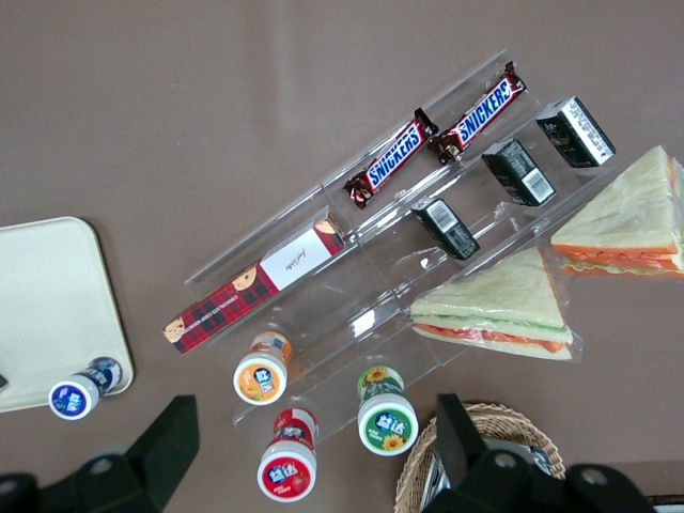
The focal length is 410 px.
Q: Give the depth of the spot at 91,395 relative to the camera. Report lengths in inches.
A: 21.0
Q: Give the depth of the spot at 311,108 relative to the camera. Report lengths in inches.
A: 21.4
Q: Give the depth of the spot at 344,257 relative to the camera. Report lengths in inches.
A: 22.5
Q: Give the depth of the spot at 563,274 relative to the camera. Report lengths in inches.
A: 16.4
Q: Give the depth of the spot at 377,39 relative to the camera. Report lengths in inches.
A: 20.8
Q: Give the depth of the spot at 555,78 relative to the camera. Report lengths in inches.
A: 21.2
